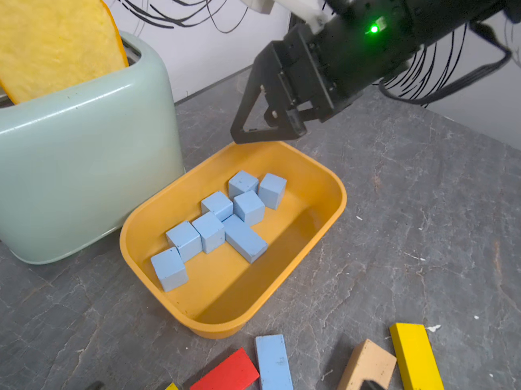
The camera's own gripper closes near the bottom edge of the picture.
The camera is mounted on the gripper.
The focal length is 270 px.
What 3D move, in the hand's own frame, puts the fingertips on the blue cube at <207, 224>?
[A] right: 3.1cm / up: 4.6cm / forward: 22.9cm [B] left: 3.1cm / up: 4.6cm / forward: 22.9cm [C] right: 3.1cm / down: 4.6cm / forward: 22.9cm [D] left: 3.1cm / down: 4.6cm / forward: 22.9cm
[D]
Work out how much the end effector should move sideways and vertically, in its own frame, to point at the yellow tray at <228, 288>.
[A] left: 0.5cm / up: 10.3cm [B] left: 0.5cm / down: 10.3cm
[B]
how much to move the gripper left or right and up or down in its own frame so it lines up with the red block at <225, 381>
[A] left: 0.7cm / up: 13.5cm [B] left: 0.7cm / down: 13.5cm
[B]
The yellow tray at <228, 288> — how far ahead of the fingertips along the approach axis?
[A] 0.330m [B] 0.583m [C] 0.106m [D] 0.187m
[D]
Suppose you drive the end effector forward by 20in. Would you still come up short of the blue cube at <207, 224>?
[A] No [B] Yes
[A]
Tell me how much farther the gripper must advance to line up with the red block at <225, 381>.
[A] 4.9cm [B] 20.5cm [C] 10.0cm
[C]
